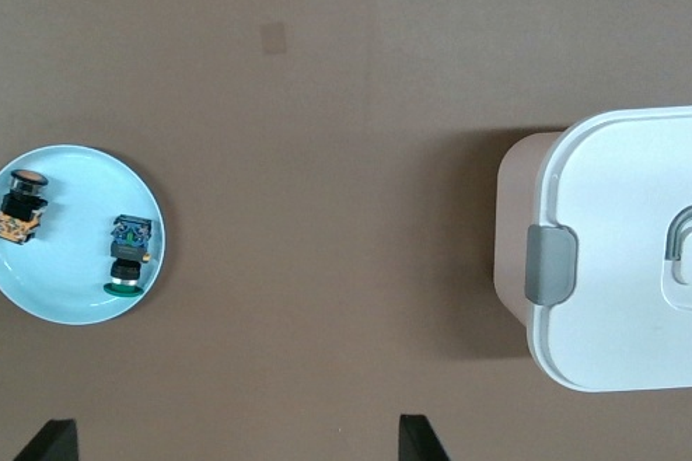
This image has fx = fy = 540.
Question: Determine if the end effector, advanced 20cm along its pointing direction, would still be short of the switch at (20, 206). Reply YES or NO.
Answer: YES

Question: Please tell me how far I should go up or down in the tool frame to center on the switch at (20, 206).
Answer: 4.5cm up

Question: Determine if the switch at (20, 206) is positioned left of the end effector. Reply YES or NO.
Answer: YES

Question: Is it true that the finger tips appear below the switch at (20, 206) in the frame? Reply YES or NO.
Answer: YES

